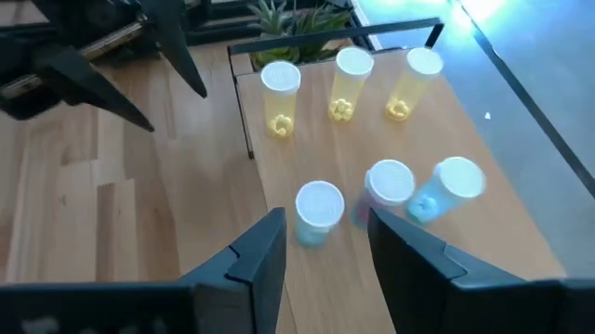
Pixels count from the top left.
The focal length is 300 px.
**What camera-frame translation would place the yellow bottle at (424,60) exactly where the white cap at (389,175) is (left/right, up/down, forward/back)?**
left: 0.038 m, down: 0.081 m, back: 0.043 m

**Quick one: the white cap at (389,175) narrower than 0.01 m?**
no

